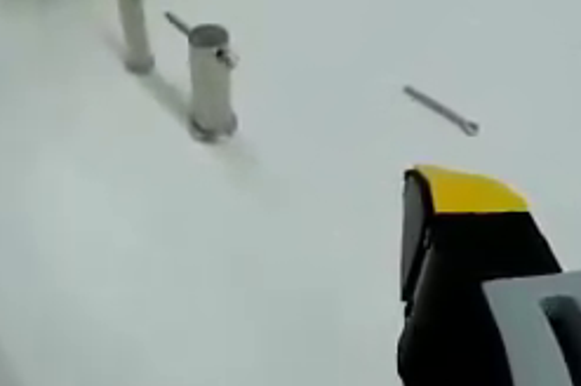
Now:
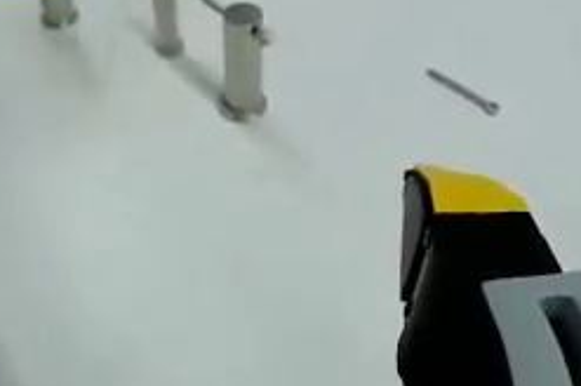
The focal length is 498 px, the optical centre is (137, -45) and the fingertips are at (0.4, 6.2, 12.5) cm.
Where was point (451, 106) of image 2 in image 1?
[430, 125]
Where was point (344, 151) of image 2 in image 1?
[318, 172]
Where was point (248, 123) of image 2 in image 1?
[218, 144]
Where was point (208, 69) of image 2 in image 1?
[177, 89]
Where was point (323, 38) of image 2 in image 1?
[298, 53]
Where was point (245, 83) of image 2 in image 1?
[214, 104]
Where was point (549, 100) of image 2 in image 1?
[532, 115]
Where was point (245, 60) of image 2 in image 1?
[213, 81]
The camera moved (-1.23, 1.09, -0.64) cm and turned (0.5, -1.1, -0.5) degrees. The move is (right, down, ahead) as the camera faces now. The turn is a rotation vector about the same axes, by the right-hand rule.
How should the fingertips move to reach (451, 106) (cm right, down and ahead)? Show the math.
In image 1: (430, 125)
Lens distortion: significant, but it mostly cancels in the depth
With the camera's turn undone = (430, 125) rotated by (-0.5, 1.1, 0.5) degrees = (442, 135)
Disparity in y = 135 − 106 = 29 px
Pixels from centre = 135 − (-45) = 180 px
Depth = (focal length × move down − pixels from centre × move ahead) / disparity = (498 × 1.09 − 180 × (-0.64)) / 29 = (542.82 − (-115.2)) / 29 = 658.02 / 29 = 22.7 cm
Right of the camera ≈ 17.4 cm
Down from the camera ≈ 8.4 cm
From the fingertips = (right, down, depth) − fingertips = (17.4, 8.4, 22.7) − (0.4, 6.2, 12.5) = (17.0, 2.2, 10.2) cm
Between the fingers? no
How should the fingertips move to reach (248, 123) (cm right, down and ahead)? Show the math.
In image 1: (218, 144)
Lens distortion: significant, but it mostly cancels in the depth
With the camera's turn undone = (218, 144) rotated by (-0.5, 1.1, 0.5) degrees = (226, 150)
Disparity in y = 150 − 123 = 27 px
Pixels from centre = 150 − (-45) = 195 px
Depth = (focal length × move down − pixels from centre × move ahead) / disparity = (498 × 1.09 − 195 × (-0.64)) / 27 = (542.82 − (-124.8)) / 27 = 667.62 / 27 = 24.7 cm
Right of the camera ≈ 5.8 cm
Down from the camera ≈ 8.9 cm
From the fingertips = (right, down, depth) − fingertips = (5.8, 8.9, 24.7) − (0.4, 6.2, 12.5) = (5.4, 2.7, 12.2) cm
Between the fingers? no
